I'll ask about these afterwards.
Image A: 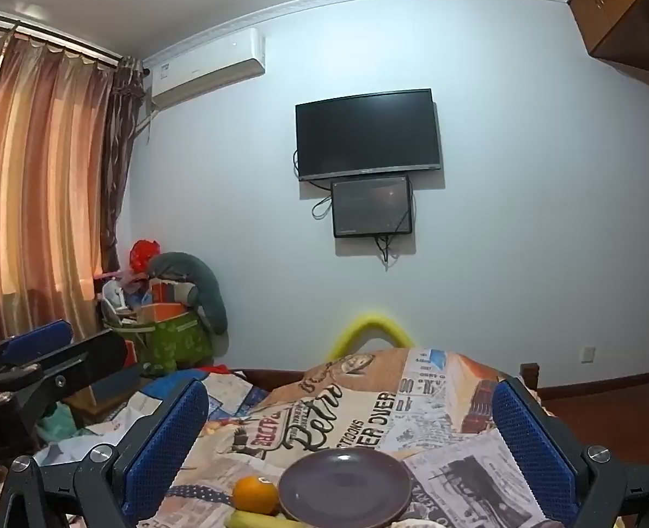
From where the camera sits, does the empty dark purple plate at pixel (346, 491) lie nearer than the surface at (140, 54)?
yes

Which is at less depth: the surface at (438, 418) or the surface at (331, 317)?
the surface at (438, 418)

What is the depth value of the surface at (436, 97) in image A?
1.56 meters

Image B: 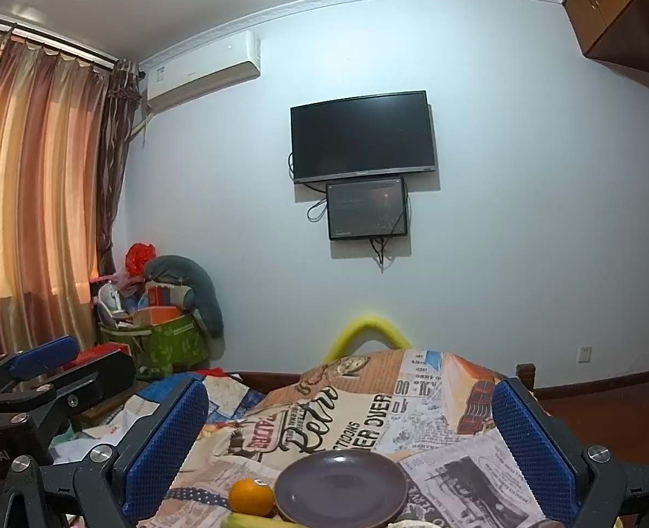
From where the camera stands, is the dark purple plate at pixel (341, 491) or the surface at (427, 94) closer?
the dark purple plate at pixel (341, 491)

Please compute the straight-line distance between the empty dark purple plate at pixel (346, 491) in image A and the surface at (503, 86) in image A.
1.89 meters

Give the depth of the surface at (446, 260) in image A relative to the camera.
1.61 meters

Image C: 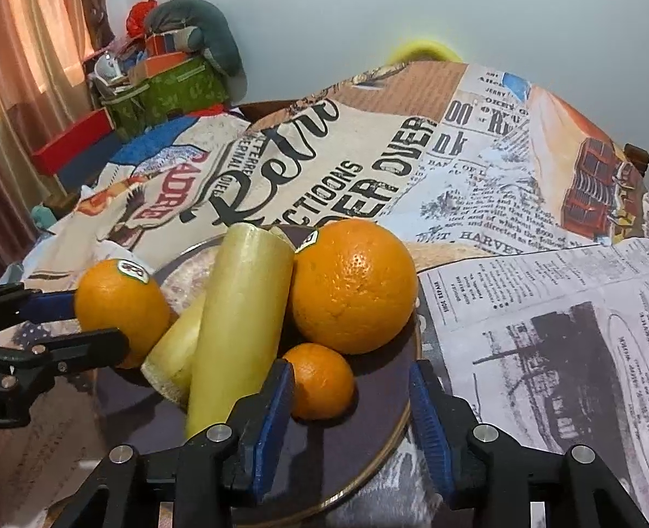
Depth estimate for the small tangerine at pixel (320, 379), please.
0.14 meters

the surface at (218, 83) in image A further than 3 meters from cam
no

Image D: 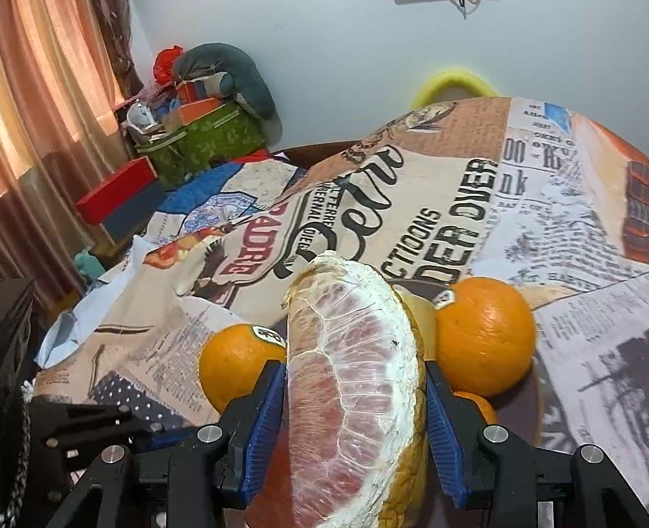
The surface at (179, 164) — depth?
1.50 meters

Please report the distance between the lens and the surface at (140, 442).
0.14 meters

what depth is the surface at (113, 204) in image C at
0.35 meters

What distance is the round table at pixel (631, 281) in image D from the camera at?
0.19 meters

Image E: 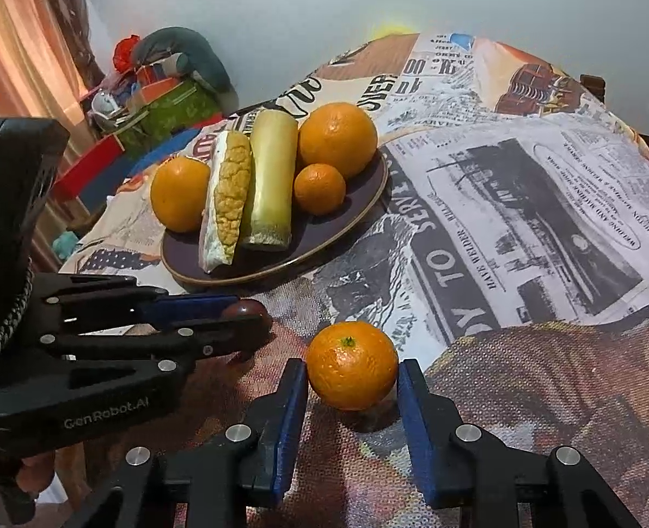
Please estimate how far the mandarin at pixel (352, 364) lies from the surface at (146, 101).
1.70 meters

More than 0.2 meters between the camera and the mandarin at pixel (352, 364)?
no

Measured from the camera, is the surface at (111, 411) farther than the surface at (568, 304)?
no

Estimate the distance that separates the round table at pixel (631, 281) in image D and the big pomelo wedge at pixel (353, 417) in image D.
0.27 meters

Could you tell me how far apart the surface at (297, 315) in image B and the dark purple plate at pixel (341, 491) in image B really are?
1.43 meters

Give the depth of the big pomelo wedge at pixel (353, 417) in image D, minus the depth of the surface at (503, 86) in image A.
-1.35 meters

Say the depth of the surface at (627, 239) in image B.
1.31 meters

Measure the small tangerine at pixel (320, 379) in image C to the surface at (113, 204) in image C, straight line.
0.36 meters

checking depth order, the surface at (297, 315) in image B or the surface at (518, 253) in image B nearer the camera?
the surface at (518, 253) in image B

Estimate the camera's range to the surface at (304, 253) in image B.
1.81 meters

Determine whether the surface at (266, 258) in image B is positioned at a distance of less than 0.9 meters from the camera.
no

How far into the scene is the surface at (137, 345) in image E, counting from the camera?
0.11 meters

